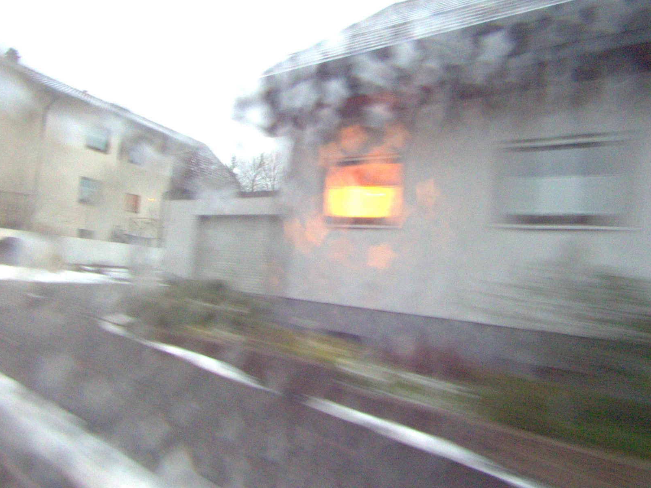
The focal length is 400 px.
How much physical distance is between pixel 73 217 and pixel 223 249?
41.9 feet

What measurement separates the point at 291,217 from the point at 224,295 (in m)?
1.62

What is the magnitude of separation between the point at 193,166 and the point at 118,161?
315 inches

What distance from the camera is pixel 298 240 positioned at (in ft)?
21.6

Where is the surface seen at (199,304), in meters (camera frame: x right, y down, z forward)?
(-1.81, 0.84, 5.76)

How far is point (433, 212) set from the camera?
5.45 metres

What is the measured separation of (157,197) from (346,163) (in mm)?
22677

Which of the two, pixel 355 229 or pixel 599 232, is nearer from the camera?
pixel 599 232

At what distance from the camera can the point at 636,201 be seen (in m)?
4.30

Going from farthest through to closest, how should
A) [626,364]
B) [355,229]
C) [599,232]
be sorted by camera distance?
1. [355,229]
2. [599,232]
3. [626,364]

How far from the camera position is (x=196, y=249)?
12.4 m

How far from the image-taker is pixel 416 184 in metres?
5.63

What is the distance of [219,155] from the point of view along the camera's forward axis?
1335 inches

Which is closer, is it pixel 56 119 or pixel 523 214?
pixel 523 214

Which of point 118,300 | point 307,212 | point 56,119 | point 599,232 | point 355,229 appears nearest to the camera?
point 599,232

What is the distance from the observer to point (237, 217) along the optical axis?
11.8 m

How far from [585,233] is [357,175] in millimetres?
4033

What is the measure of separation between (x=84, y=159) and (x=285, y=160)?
719 inches

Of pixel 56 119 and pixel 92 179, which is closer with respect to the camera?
pixel 56 119

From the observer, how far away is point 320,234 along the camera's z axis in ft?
21.0

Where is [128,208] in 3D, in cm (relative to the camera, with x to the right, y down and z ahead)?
(-1193, -209, 2451)

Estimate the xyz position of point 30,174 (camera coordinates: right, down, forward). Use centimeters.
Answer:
(-1421, -323, 1958)

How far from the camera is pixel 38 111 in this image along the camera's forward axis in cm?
1987
